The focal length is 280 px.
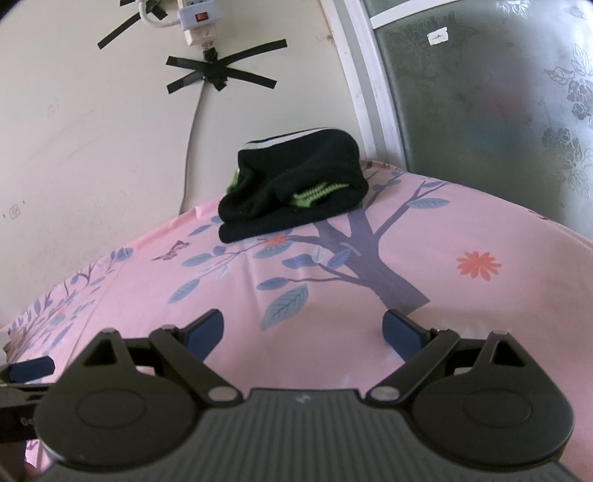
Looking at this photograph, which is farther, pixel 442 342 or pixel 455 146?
pixel 455 146

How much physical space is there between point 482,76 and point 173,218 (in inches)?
21.22

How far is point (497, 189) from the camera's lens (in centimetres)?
31.2

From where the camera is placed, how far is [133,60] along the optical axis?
12.94 inches

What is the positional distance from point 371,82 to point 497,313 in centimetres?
44.9

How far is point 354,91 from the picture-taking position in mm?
484

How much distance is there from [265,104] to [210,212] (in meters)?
0.221

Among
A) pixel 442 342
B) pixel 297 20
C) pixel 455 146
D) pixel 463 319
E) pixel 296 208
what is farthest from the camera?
pixel 297 20

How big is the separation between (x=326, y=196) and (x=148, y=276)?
0.250 metres

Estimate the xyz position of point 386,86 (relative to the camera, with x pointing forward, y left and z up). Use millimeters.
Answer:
(401, -139, 272)

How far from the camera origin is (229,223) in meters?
0.318

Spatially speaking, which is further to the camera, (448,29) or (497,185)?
(497,185)

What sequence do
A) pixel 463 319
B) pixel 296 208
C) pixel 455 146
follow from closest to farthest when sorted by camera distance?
pixel 463 319, pixel 296 208, pixel 455 146

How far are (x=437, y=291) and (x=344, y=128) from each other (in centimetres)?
45.2

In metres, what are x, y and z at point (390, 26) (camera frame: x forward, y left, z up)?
(0.321, -0.136, 0.351)

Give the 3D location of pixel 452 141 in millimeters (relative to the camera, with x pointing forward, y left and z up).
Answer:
(351, -222, 155)

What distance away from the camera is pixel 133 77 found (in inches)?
13.49

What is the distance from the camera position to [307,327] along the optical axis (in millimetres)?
166

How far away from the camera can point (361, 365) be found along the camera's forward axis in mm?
132

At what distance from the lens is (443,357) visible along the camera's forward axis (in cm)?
6.5

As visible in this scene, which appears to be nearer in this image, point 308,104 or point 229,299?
point 229,299

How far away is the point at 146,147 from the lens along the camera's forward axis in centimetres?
40.2

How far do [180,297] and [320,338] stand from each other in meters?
0.158
